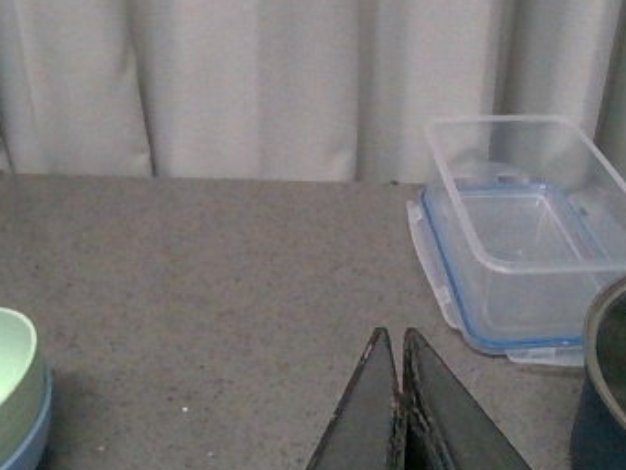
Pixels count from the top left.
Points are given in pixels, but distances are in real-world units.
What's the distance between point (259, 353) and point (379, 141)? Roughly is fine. 266mm
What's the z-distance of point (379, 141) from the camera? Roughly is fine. 682mm
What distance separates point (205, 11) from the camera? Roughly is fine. 595mm
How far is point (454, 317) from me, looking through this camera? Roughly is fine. 520mm
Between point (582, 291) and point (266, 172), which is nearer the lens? point (582, 291)
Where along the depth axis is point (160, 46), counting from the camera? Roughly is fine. 622mm
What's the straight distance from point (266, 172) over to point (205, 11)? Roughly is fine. 165mm
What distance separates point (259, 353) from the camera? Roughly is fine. 501mm
